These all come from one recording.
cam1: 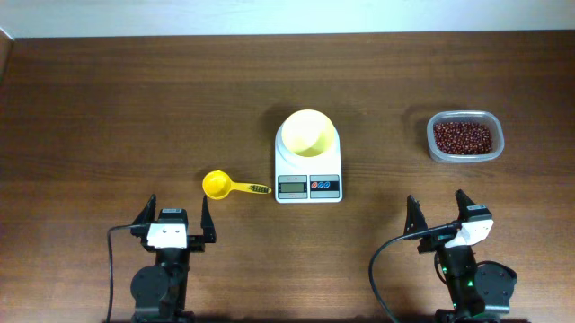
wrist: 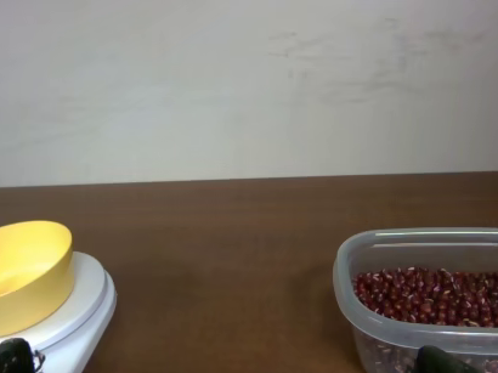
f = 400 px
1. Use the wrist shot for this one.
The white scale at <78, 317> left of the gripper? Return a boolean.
true
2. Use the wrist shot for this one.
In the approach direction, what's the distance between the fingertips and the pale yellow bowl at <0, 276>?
0.242 meters
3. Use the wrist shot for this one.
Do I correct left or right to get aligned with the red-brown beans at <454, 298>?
right
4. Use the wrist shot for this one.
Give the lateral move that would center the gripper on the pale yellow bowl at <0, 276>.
left 0.216 meters
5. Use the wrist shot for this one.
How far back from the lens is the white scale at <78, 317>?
0.326 meters
